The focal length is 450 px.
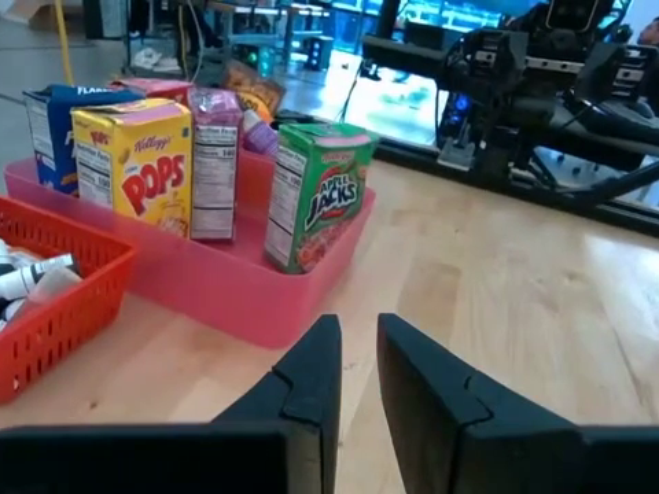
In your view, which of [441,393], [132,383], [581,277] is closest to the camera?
[441,393]

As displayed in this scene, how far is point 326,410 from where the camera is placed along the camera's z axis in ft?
0.208

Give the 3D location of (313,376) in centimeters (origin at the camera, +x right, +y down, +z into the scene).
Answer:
(-0.3, 2.1, 7.2)

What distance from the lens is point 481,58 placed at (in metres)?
0.533

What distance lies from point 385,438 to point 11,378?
203mm

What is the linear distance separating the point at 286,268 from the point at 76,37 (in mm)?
6237

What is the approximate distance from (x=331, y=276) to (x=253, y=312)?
0.281 ft

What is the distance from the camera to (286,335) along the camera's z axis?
0.299 m

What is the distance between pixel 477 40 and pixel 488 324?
0.342 meters

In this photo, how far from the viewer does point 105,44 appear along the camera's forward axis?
202.73 inches

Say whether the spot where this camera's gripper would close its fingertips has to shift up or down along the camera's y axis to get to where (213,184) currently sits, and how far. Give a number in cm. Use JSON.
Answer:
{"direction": "up", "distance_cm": 7.2}

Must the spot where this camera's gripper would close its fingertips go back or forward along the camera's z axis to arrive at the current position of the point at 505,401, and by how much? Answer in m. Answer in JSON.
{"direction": "back", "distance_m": 0.045}

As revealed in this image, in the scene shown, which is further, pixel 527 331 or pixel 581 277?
pixel 581 277

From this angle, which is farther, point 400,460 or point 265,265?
point 265,265

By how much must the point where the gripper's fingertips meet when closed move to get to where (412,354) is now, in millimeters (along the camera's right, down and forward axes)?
(9, 0, -28)

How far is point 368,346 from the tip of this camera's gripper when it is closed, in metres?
0.222

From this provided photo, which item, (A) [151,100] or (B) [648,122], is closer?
(A) [151,100]

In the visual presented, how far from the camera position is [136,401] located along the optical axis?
24.5 centimetres

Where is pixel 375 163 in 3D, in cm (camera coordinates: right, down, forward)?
(7.1, -13.0, 70.0)

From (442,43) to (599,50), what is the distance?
2.458ft

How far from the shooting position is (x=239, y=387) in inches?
10.56

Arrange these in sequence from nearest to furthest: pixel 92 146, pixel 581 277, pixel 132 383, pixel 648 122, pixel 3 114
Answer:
pixel 132 383, pixel 92 146, pixel 581 277, pixel 648 122, pixel 3 114

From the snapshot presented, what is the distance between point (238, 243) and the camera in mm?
415

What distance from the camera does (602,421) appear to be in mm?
300

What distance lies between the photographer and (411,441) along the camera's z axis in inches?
3.10

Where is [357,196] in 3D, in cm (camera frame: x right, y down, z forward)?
(2.4, -4.3, 38.9)

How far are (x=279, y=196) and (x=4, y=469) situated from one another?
332 millimetres
